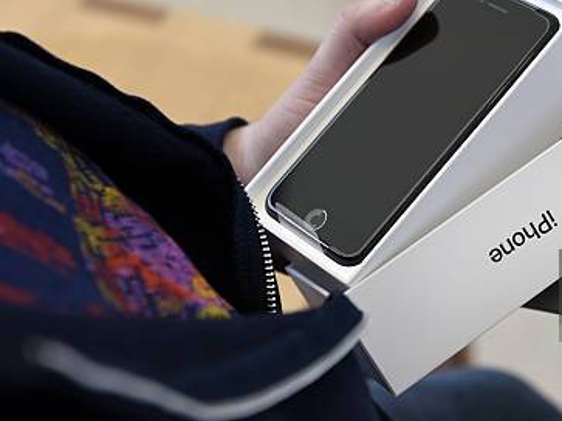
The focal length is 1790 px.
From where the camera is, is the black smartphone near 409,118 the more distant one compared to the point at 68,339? Yes
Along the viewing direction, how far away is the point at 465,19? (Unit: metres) Close to 0.839m.
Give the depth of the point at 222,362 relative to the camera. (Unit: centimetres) Approximately 66.8cm.
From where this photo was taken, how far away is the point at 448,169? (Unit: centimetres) The camera is 79.2cm from the point at 448,169.
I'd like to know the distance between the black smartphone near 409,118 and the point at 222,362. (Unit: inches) Close to 7.7in.
